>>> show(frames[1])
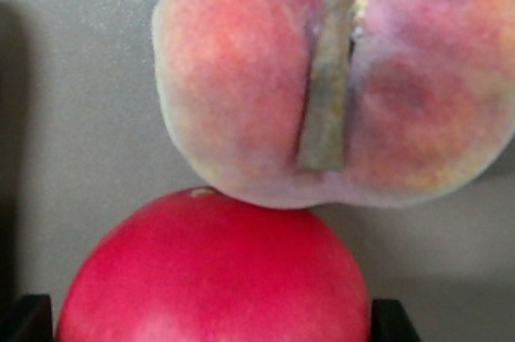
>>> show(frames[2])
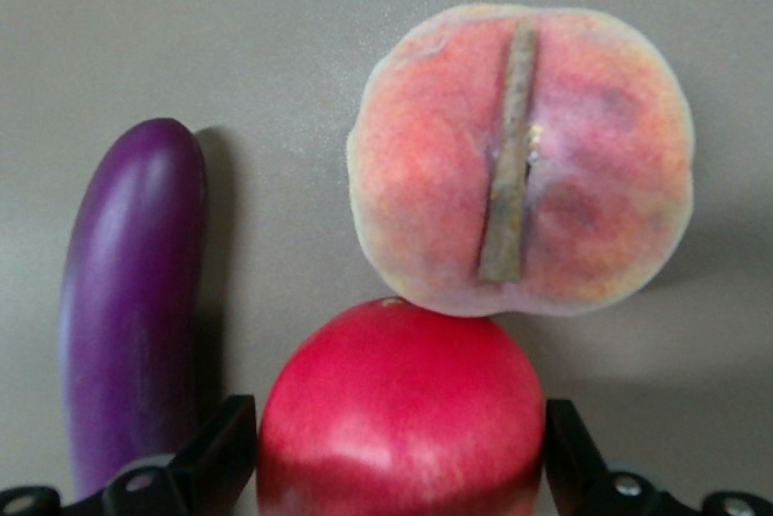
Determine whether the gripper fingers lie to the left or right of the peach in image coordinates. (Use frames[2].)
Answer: Left
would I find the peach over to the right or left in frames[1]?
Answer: Right
